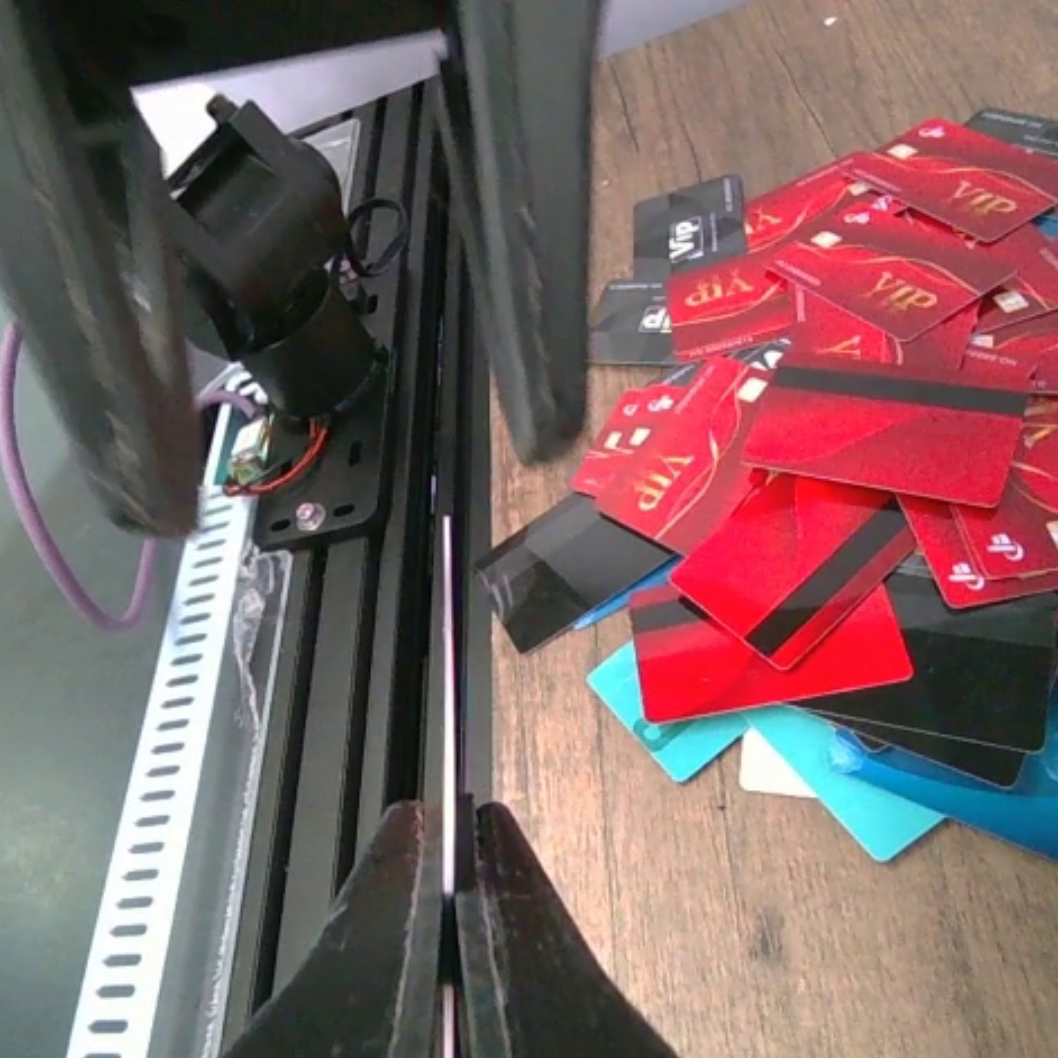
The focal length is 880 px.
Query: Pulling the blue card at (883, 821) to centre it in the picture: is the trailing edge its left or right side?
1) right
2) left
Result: 1
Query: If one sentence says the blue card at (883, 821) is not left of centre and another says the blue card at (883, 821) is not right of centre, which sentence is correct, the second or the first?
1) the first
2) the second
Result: 1
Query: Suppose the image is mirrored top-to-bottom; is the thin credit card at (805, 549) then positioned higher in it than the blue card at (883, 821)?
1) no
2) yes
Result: 1
